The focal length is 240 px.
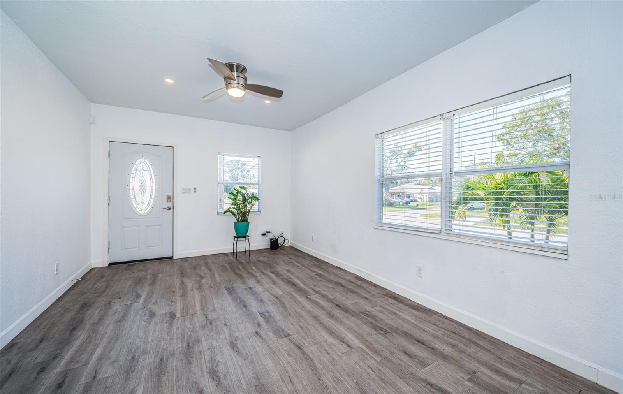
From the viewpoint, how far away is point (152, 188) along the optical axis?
4262mm

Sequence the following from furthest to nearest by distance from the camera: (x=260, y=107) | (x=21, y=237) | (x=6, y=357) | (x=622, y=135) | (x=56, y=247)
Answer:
(x=260, y=107), (x=56, y=247), (x=21, y=237), (x=6, y=357), (x=622, y=135)

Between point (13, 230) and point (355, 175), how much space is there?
3620 mm

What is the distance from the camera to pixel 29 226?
2.22 m

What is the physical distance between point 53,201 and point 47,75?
4.47 ft

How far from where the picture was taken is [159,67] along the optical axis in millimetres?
2727

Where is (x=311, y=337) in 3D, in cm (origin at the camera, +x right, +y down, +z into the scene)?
(0, 121, 204)

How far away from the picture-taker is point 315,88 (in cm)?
325

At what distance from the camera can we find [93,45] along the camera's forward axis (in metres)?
2.33

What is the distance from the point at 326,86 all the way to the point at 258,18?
1.38 m

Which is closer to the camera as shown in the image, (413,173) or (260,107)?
(413,173)

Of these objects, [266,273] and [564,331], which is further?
[266,273]

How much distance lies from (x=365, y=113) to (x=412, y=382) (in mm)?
3057

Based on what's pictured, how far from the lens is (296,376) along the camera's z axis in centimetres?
161

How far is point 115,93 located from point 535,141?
16.4 feet

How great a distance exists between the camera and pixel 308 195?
4.85m

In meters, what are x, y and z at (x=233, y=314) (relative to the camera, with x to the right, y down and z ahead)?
(-0.80, 1.21, 2.44)

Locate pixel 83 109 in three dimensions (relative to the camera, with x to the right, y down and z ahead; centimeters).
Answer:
(-341, -130, 354)

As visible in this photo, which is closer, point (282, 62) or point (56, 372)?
point (56, 372)

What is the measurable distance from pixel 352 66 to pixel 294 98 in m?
1.15

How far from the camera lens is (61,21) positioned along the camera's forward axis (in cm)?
202

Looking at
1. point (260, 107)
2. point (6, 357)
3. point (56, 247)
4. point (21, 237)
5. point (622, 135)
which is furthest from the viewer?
point (260, 107)

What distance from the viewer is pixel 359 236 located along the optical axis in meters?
3.52
